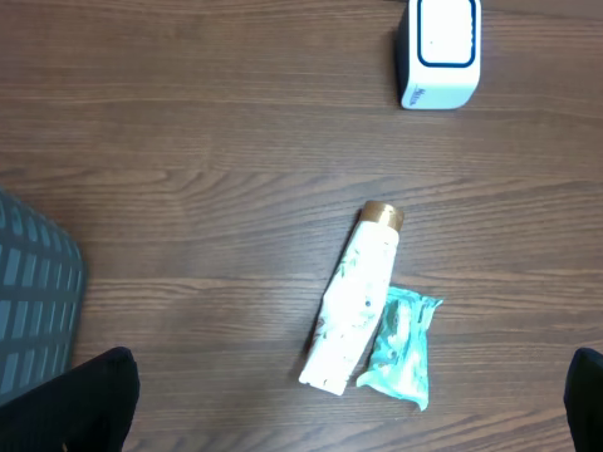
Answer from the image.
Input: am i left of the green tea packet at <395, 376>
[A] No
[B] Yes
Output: [B]
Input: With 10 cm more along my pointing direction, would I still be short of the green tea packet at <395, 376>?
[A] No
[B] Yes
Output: [B]
